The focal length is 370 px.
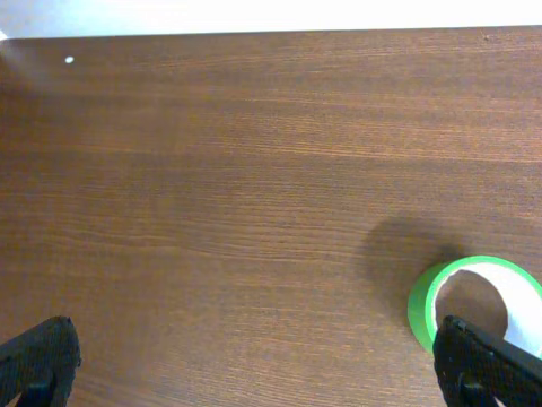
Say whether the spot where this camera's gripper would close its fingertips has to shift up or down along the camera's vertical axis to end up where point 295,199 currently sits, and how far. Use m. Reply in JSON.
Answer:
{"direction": "up", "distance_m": 0.038}

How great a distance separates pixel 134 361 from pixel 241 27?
36.6 centimetres

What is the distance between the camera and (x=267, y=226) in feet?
1.177

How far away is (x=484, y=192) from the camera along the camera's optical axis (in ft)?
1.132

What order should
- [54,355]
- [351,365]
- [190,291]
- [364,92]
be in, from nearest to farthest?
[54,355] < [351,365] < [190,291] < [364,92]

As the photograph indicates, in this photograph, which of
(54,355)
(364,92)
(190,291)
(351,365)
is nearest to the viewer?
(54,355)

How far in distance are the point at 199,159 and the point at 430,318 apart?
10.18 inches

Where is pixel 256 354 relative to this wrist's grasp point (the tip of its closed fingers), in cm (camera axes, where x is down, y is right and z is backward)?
(10.2, -0.9, -23.5)

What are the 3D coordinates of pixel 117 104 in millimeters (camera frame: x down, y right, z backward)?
(-112, -175, -412)

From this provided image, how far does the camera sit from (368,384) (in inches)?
12.41

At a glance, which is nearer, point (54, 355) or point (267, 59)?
point (54, 355)

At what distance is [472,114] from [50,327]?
39.4 cm

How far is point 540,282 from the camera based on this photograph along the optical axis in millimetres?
321

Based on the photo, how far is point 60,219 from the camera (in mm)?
384

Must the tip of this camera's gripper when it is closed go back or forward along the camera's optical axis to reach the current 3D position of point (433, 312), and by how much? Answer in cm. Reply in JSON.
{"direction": "forward", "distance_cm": 18.3}

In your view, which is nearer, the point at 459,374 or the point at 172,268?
the point at 459,374

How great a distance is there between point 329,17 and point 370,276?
27.0 cm

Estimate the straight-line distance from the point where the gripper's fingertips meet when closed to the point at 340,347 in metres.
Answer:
0.256

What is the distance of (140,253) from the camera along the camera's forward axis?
36.5 cm

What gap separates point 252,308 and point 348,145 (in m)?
0.185

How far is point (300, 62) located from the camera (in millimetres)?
399

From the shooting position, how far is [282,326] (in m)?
0.334

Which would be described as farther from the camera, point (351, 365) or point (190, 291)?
point (190, 291)

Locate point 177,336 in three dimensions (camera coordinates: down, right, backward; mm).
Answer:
(125, -88, -342)

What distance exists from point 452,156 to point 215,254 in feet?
0.813

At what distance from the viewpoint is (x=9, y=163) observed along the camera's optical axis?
1.338 ft

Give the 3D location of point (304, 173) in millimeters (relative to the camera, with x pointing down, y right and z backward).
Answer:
(-30, 33, -368)
